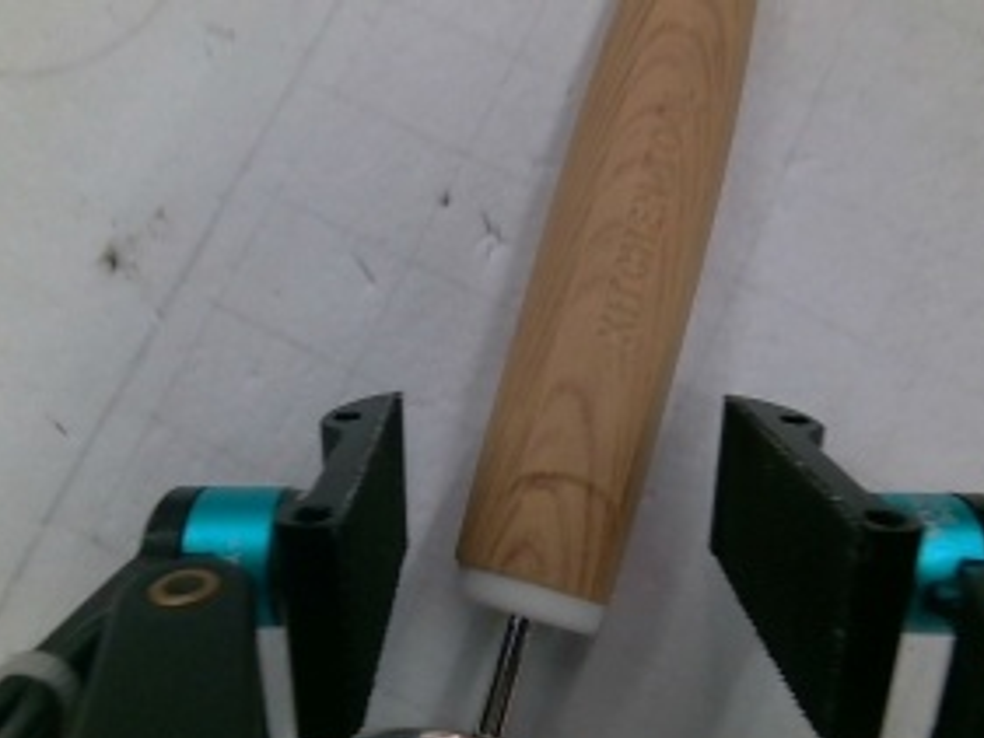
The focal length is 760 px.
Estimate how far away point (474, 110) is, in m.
0.125
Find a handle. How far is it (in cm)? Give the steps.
Position in the image: (597, 348)
Edges: (532, 279), (684, 321)
Apparent span = sqrt((684 - 532)^2 + (321 - 279)^2) = 158 px
Physical span: about 2.2 cm
Depth = focal length * physical span / apparent span = 760 * 2.2 / 158 = 10.6 cm
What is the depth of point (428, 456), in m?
0.116
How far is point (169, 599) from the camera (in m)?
0.063
